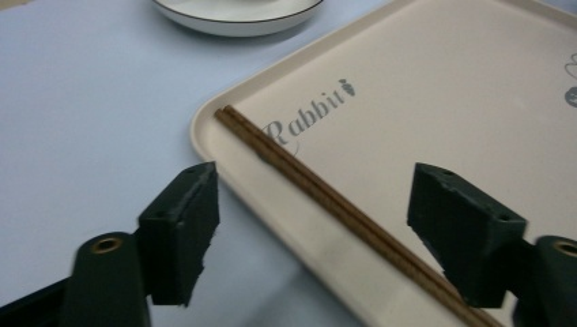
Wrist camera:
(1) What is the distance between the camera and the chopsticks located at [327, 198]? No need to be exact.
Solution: 0.17 metres
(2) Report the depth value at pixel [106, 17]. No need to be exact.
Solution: 0.28 metres
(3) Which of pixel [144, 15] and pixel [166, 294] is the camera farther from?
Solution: Pixel [144, 15]
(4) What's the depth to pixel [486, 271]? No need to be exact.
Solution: 0.07 metres
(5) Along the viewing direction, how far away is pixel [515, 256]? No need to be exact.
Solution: 0.07 metres
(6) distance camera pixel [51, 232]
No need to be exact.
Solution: 0.16 metres
